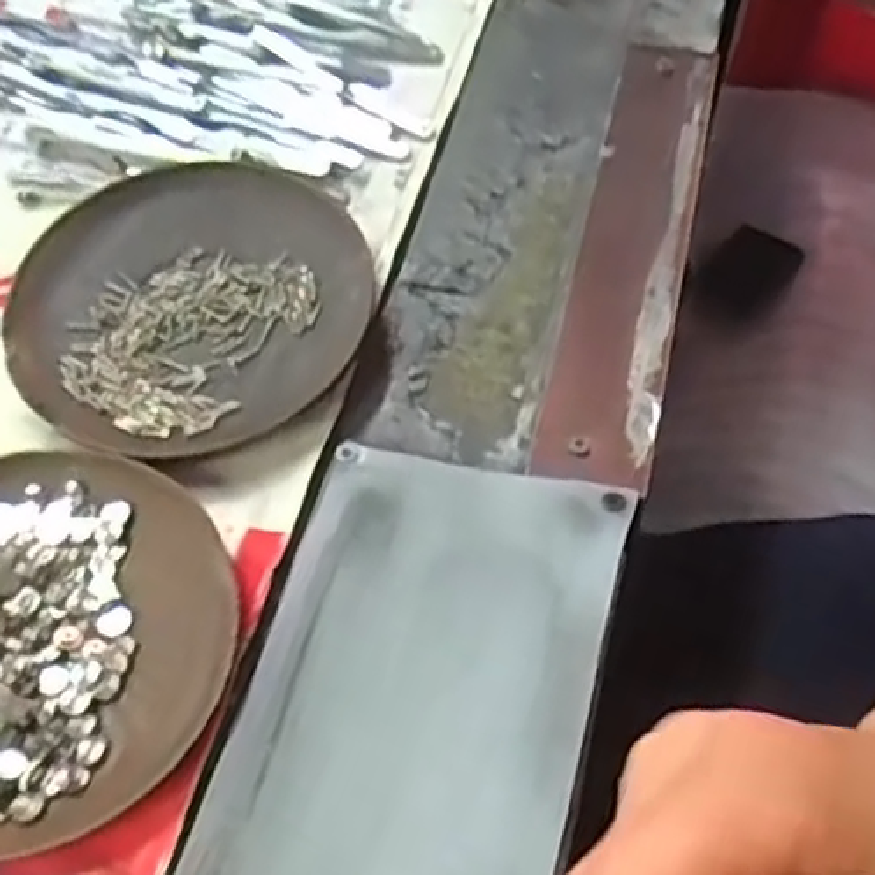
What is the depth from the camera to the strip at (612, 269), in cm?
40.0
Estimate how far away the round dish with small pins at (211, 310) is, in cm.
37.6
